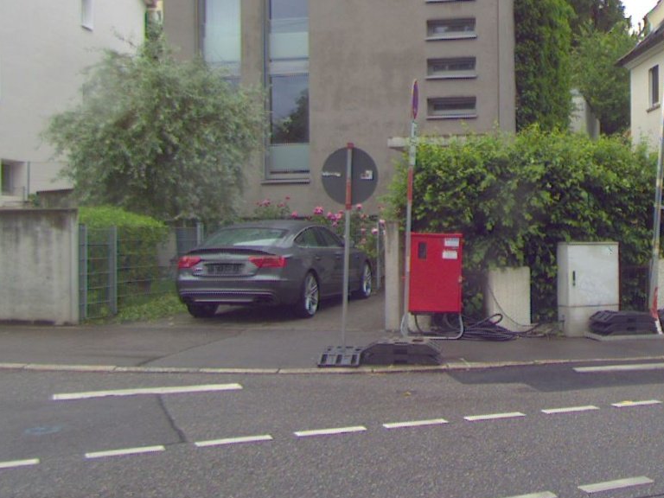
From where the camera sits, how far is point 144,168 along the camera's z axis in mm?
16209

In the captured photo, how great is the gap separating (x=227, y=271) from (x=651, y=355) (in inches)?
235

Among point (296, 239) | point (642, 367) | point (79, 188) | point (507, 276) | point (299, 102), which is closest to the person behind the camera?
point (642, 367)

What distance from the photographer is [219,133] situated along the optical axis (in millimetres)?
15740

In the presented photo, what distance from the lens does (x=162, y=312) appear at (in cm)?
1320

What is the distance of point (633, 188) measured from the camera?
11634 mm

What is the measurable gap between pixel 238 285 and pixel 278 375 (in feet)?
13.1

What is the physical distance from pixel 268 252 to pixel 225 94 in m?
4.74

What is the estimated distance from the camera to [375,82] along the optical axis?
18908mm

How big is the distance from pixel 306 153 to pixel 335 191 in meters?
10.4

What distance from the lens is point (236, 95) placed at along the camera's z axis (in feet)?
53.5

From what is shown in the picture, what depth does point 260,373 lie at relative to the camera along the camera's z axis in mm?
8386

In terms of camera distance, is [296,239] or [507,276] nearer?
[507,276]

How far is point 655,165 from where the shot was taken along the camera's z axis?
35.9ft

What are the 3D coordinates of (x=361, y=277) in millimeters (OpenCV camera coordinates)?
(569, 502, 15730)

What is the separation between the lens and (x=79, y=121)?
53.4 ft

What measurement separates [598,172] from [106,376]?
6.59m

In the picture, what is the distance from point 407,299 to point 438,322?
54 cm

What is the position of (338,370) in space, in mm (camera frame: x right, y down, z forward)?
(81, 1151, 8624)

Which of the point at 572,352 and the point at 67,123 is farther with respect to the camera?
the point at 67,123

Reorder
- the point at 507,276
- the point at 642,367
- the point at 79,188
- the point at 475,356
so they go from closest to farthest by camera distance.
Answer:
1. the point at 642,367
2. the point at 475,356
3. the point at 507,276
4. the point at 79,188

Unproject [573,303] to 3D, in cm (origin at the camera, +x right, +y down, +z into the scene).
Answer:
(319, 70, 1098)

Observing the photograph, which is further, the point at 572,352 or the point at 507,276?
the point at 507,276
